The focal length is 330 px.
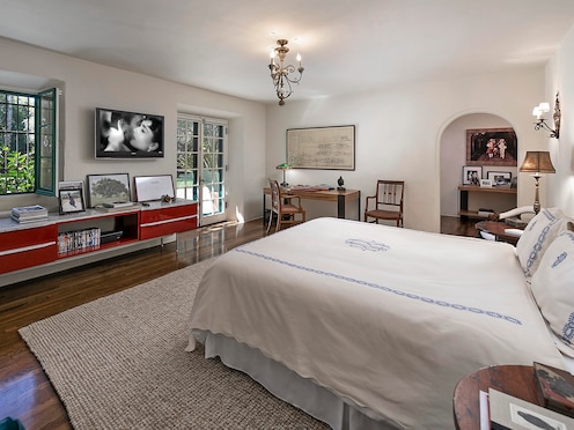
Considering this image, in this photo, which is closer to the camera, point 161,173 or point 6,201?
point 6,201

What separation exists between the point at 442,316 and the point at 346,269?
643 millimetres

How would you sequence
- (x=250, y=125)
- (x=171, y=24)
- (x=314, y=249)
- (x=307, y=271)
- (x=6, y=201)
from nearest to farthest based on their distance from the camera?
(x=307, y=271), (x=314, y=249), (x=171, y=24), (x=6, y=201), (x=250, y=125)

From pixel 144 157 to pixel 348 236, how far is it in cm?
317

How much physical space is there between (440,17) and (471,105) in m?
2.39

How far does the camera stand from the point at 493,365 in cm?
111

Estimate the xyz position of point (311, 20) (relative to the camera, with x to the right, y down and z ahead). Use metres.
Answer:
(0.21, -1.67, 2.82)

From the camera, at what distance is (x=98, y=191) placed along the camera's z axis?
13.5 ft

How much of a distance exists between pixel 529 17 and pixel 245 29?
2.46 meters

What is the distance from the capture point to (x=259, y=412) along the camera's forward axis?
1.70m

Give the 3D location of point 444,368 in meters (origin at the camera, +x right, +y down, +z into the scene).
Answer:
(0.61, 0.59, 1.26)

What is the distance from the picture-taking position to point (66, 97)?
372cm

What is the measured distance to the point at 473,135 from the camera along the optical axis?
7010 millimetres

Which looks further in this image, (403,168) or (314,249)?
(403,168)

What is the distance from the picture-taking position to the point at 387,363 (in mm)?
1392

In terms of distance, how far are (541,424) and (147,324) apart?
2503 millimetres

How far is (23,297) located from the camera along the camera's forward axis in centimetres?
308

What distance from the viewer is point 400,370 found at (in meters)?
1.35

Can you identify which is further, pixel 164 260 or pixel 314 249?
pixel 164 260

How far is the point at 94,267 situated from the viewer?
12.8 ft

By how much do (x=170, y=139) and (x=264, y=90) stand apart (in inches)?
70.0

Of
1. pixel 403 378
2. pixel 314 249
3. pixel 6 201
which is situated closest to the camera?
pixel 403 378

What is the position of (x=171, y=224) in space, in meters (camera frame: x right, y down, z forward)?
(-1.58, 0.13, 4.52)
